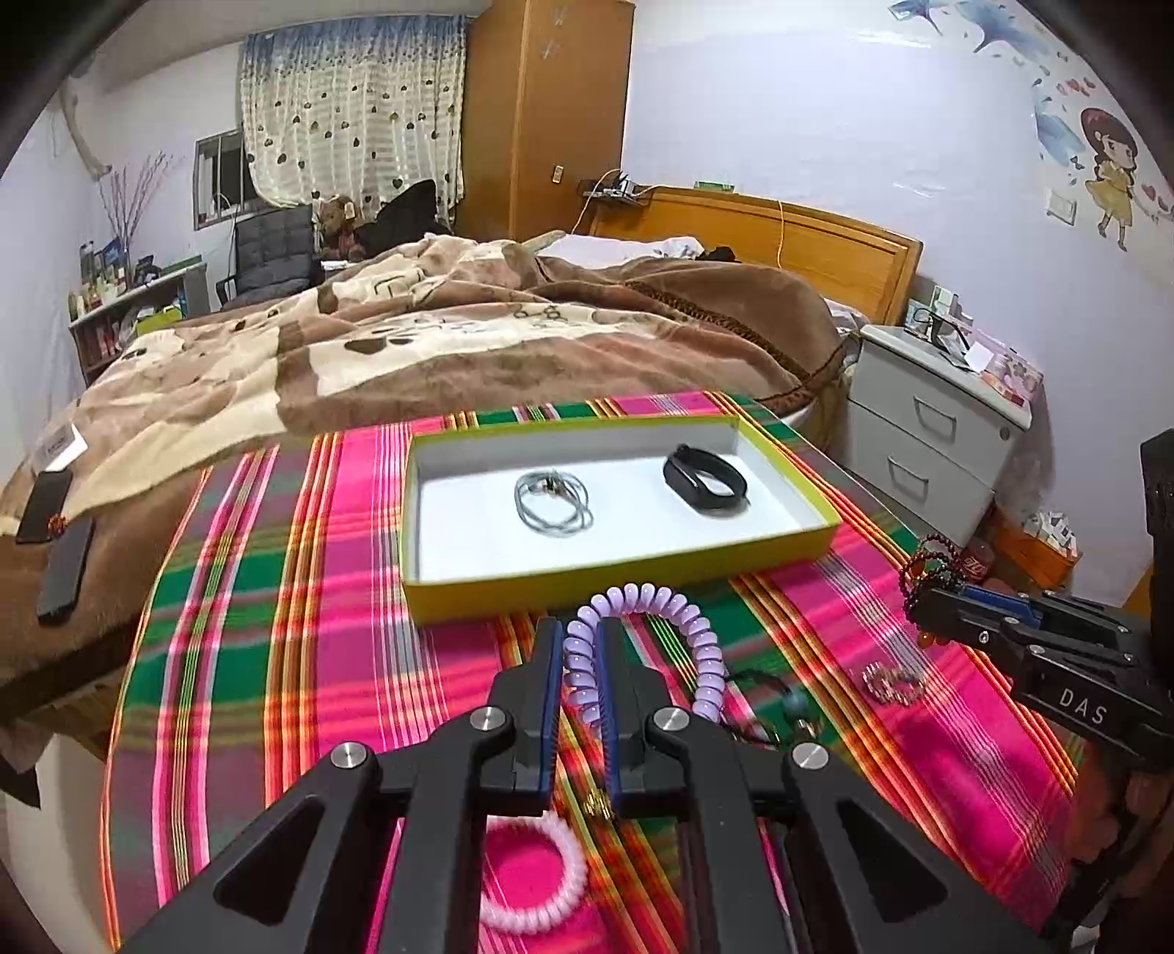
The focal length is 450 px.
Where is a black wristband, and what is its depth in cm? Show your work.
Location: (687, 461)
Edges: (667, 457), (741, 505)
Span in pixels = sqrt((741 - 667)^2 + (505 - 457)^2) = 88 px
True span: about 6.6 cm
Depth = focal length * true span / span in pixels = 450 * 6.6 / 88 = 33.8 cm
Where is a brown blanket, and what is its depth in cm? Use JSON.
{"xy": [442, 326], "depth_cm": 79.5}
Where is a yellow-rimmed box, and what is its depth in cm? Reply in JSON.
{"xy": [470, 561], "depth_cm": 26.6}
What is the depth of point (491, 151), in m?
1.600
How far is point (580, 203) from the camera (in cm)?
173.0
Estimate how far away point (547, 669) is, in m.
0.095
